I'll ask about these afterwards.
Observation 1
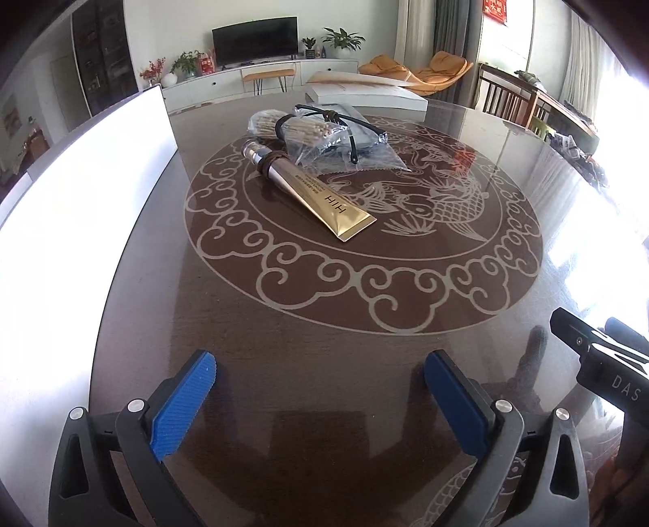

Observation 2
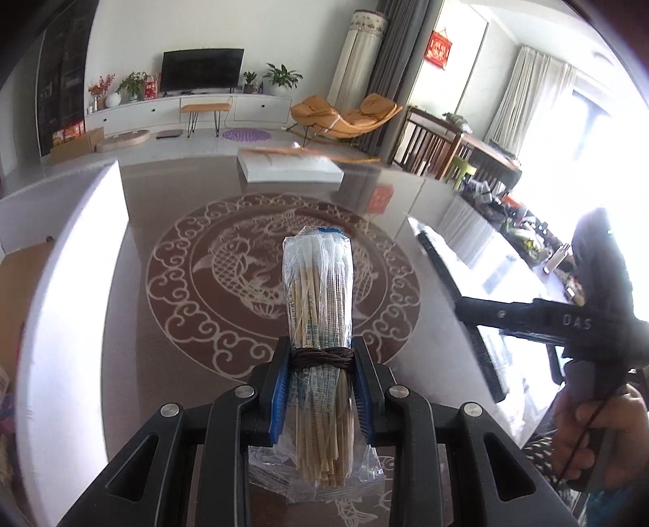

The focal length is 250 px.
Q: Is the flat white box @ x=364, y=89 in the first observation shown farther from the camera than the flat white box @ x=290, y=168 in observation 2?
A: no
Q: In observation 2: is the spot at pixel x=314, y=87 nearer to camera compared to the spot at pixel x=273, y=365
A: no
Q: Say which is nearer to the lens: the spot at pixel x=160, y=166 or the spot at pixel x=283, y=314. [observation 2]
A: the spot at pixel x=283, y=314
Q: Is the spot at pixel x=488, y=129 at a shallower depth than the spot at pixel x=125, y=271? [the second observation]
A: no
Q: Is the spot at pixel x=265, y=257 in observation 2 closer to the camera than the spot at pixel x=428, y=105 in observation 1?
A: yes
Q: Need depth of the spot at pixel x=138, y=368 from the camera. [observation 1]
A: 10.5 cm
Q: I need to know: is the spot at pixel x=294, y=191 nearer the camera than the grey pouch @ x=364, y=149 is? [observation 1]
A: yes
